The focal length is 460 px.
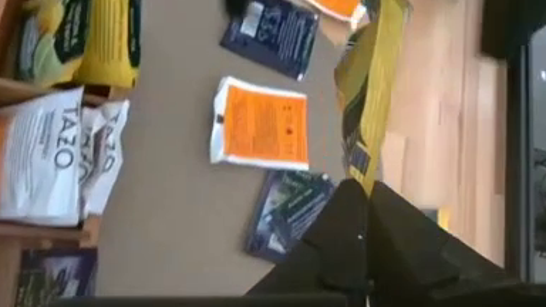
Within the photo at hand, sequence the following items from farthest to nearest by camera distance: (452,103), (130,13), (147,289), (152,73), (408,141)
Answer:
(452,103) > (408,141) > (152,73) > (147,289) > (130,13)

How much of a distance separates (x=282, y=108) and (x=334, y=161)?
0.208 ft

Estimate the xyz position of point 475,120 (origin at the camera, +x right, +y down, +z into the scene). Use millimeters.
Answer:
(214, -35, 464)

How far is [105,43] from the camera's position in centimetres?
27.3

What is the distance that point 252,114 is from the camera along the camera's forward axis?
0.360 m

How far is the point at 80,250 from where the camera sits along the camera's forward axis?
9.93 inches

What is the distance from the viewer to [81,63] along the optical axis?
28.0 cm

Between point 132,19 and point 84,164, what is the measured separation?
0.279 feet

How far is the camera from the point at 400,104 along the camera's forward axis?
428 mm

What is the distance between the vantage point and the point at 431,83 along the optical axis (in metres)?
0.450

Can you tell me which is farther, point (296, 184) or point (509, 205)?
point (509, 205)

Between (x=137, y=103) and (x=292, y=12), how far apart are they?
15.3 cm

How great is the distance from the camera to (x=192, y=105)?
349 mm

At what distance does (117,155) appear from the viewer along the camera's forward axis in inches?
9.89

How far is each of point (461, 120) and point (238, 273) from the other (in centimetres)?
27.5

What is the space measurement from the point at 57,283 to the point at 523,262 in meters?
0.397

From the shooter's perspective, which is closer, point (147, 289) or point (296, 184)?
point (147, 289)

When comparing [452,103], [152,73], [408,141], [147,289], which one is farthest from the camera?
[452,103]

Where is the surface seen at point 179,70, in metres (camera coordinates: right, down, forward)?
(-0.069, -0.063, 0.351)

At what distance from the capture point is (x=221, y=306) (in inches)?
1.42

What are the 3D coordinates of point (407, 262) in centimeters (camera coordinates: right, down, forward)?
(2.0, 1.6, 6.7)

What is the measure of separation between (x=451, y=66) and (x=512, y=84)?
87 mm

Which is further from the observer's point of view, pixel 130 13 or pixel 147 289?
pixel 147 289
